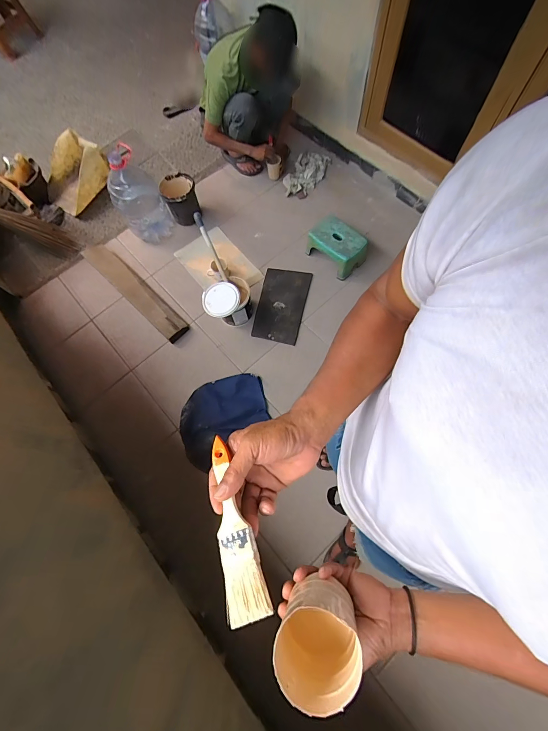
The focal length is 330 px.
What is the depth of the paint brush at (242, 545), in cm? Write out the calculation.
Edge pixels: (218, 437), (242, 628)
Real size parallel to the image plane ≈ 20.2 cm
Size in pixels = √((242 - 218)² + (628 - 437)²) = 193 px
Distance from the camera = focal length · real size / size in pixels = 330 · 20.2 / 193 = 34.5 cm
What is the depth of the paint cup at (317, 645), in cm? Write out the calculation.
Edge pixels: (317, 573), (317, 718)
Real size parallel to the image plane ≈ 16.3 cm
Size in pixels = 718 - 573 = 145 px
Distance from the camera = focal length · real size / size in pixels = 330 · 16.3 / 145 = 37.1 cm
